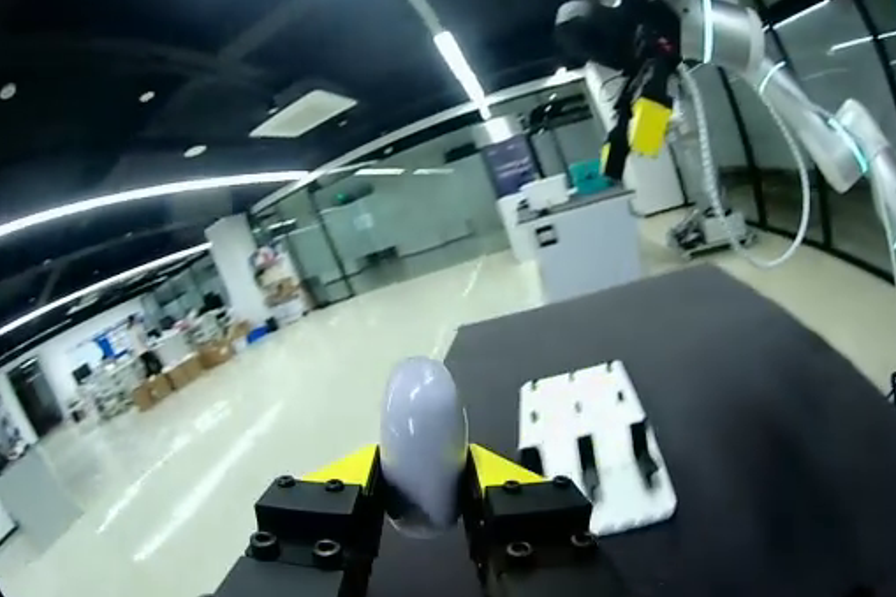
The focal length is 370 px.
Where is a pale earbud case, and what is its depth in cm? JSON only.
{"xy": [419, 416], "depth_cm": 10.2}
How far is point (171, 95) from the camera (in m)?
2.077
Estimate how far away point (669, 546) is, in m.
0.217
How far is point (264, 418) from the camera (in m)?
2.762
